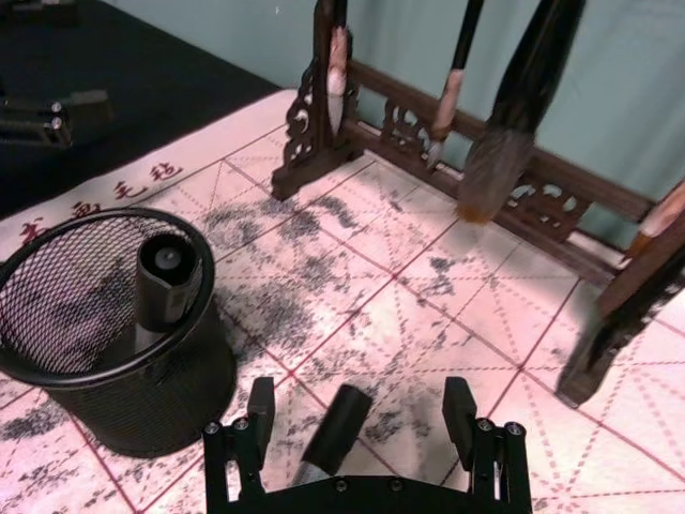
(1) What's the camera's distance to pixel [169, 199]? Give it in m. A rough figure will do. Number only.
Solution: 0.34
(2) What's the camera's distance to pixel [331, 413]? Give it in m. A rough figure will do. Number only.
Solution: 0.22
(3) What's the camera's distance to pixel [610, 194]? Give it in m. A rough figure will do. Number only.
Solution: 0.21
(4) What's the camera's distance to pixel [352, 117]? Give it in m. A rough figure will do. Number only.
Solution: 0.32
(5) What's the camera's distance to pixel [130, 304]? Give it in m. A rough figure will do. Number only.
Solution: 0.27
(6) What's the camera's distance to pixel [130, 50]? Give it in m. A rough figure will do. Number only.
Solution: 0.51
